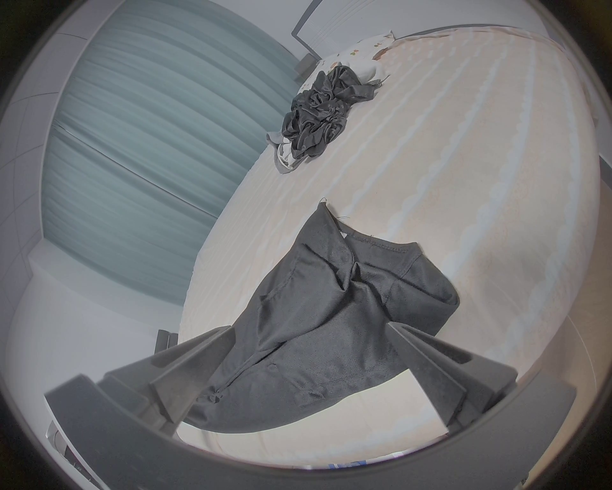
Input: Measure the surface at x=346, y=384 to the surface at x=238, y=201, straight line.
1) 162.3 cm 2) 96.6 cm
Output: 2
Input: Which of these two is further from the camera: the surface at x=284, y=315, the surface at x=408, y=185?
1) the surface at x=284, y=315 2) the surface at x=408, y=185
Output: 1
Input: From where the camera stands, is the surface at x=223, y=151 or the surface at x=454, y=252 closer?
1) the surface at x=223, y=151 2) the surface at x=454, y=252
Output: 2
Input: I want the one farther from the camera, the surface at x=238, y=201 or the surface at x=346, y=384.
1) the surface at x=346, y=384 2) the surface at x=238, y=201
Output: 2
